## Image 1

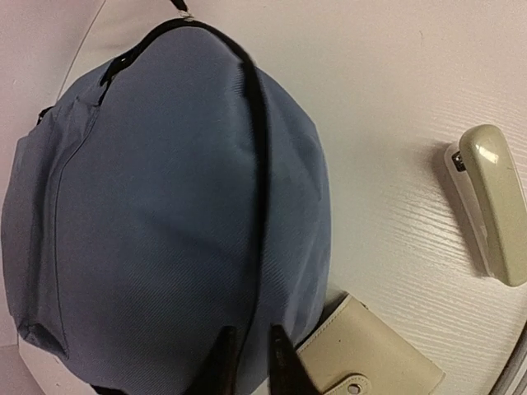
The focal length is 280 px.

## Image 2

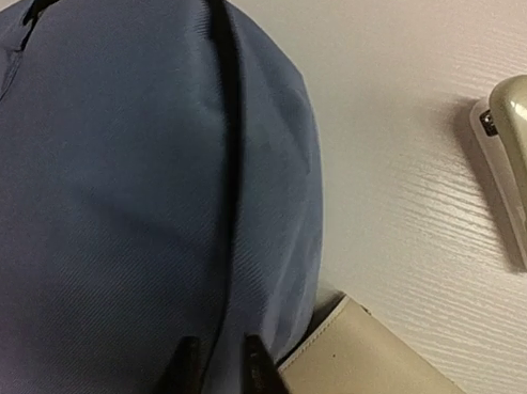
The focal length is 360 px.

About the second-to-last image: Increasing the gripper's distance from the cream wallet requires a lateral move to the left.
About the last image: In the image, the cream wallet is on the right.
